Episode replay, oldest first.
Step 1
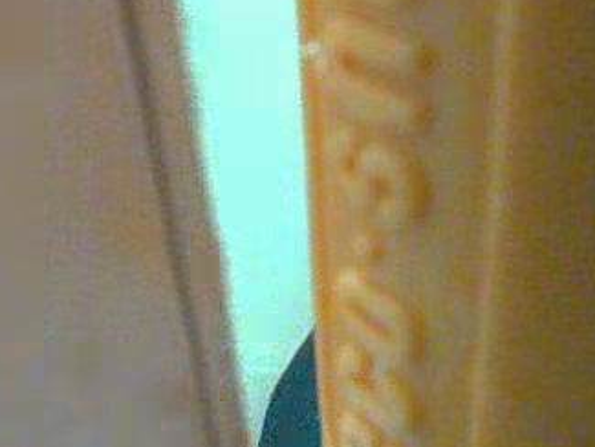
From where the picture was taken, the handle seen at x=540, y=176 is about forty-seven millimetres away.
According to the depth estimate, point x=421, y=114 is fifty-one millimetres from the camera.
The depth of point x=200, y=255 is seven hundred seventeen millimetres.
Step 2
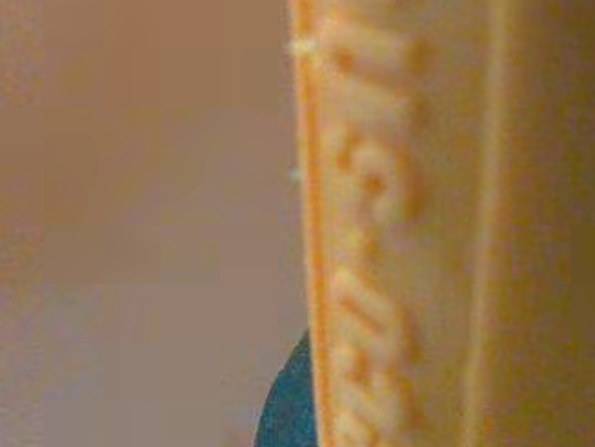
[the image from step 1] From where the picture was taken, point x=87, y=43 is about five hundred eighty-one millimetres away.
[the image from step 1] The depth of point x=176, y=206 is six hundred eighty millimetres.
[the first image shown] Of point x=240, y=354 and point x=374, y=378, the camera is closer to point x=374, y=378.
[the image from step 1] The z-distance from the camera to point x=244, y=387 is eight hundred twenty-four millimetres.
